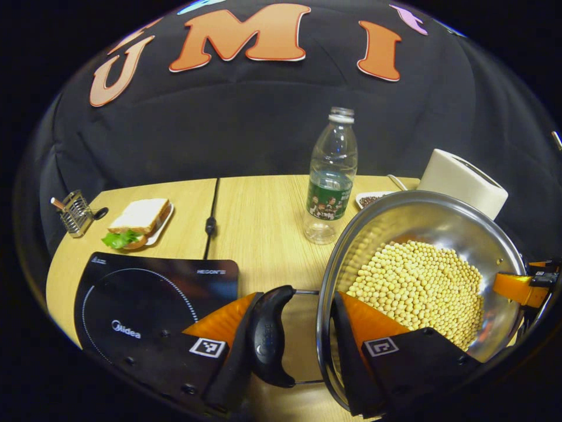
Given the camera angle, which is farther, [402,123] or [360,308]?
[402,123]

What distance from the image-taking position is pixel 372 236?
0.168 meters

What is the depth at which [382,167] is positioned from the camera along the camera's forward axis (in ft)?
1.548

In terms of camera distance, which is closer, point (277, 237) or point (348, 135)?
point (348, 135)

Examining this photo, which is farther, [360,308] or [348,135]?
[348,135]

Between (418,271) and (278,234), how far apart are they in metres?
0.196

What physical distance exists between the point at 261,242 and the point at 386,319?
20.2 centimetres

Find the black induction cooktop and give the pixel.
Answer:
[153, 305]

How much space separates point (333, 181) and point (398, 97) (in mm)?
404

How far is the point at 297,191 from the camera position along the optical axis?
0.374m

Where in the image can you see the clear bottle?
(331, 176)

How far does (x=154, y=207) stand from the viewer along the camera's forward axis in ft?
0.870

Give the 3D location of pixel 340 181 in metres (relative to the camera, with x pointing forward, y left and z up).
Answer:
(0.185, -0.061, 0.035)

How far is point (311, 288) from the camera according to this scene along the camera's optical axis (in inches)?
7.68

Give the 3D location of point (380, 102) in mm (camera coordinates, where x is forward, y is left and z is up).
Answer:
(341, -240, 308)

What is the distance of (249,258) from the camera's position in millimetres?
234

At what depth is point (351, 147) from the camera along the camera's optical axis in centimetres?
17.0

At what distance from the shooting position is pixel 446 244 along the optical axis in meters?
0.166

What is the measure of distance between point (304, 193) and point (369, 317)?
31.1 centimetres
